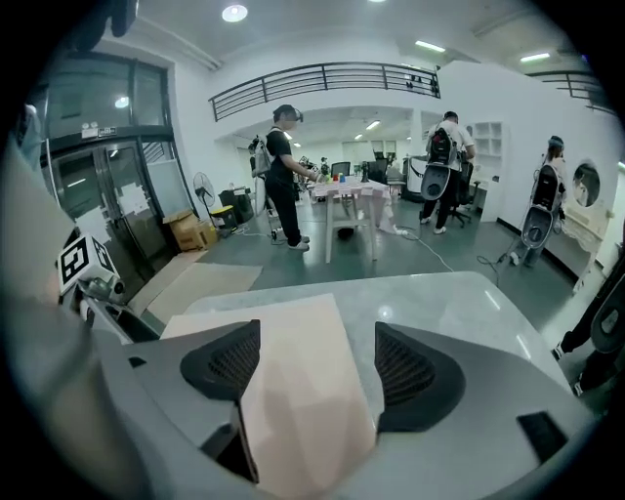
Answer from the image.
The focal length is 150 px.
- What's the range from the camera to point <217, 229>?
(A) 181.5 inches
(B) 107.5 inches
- B
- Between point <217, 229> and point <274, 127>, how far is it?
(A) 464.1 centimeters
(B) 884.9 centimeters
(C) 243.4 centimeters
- C
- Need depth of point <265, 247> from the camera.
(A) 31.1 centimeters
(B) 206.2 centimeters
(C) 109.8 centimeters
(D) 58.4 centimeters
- B
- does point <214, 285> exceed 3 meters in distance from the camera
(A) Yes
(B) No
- B
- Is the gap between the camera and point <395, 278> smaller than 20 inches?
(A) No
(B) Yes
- B
